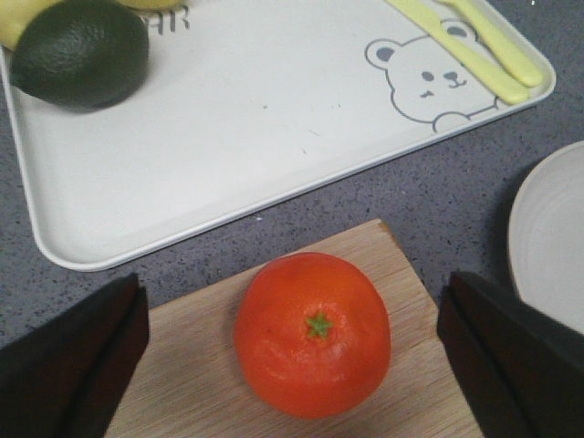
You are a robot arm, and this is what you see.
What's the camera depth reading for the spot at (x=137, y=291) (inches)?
4.0 in
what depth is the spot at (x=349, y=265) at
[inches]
8.1 in
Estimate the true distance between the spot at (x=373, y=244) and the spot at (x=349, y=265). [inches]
2.3 in
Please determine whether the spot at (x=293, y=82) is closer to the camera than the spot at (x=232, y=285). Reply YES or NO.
NO
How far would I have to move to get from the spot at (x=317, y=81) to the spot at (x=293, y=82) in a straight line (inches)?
0.7 in
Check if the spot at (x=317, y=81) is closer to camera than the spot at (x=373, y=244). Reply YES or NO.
NO
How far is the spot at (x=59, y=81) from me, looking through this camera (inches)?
10.9 in
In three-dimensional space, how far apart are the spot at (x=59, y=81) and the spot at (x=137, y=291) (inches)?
8.8 in
